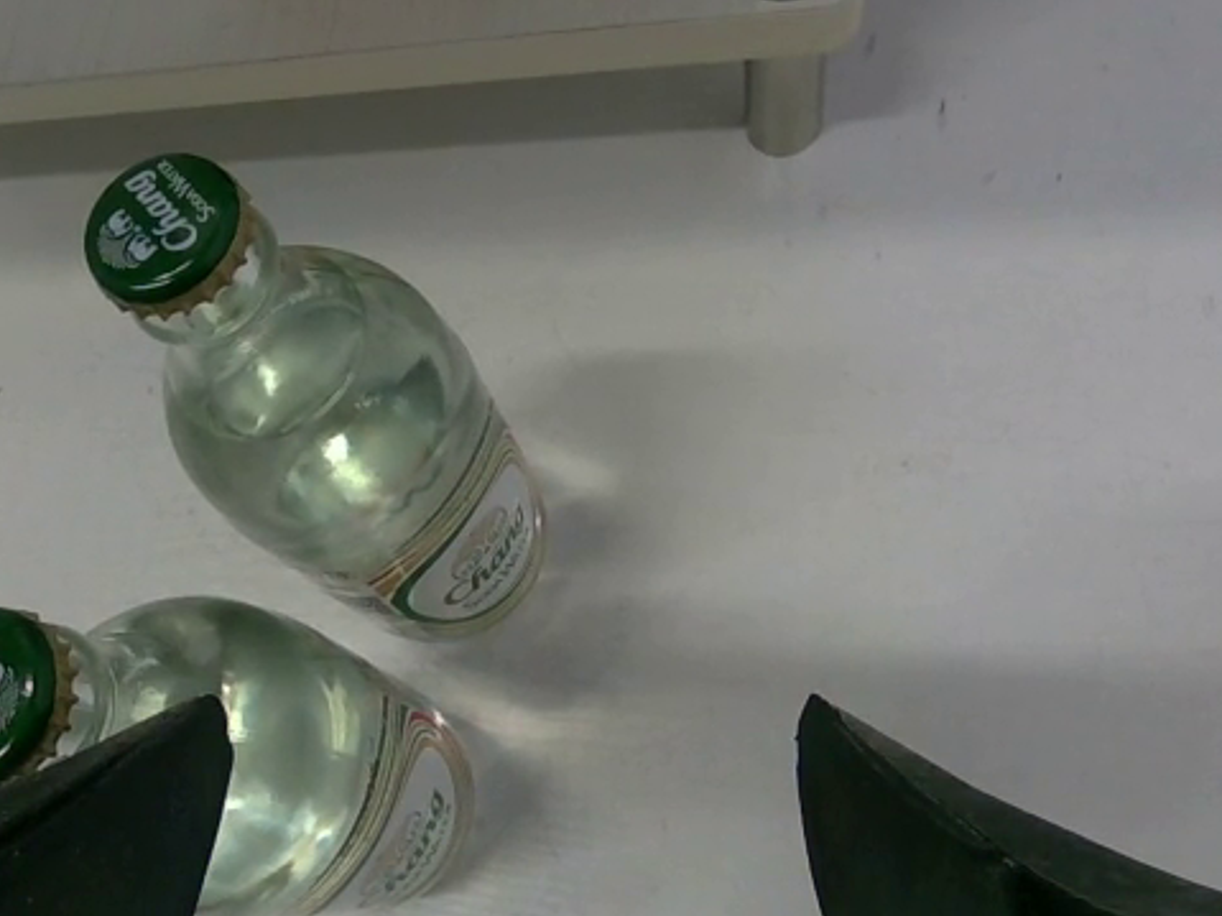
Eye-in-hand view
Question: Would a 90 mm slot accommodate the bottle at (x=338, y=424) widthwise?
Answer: yes

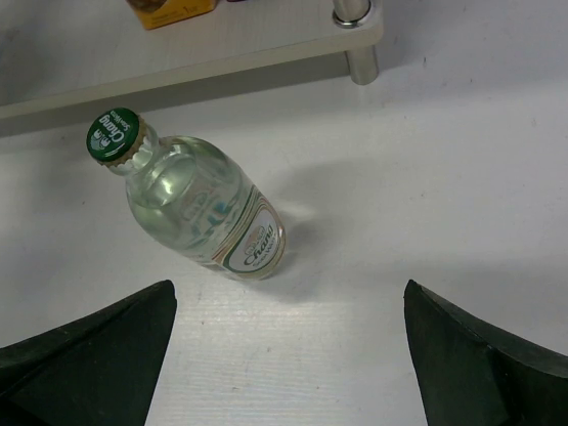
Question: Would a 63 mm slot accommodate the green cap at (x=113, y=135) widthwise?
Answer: yes

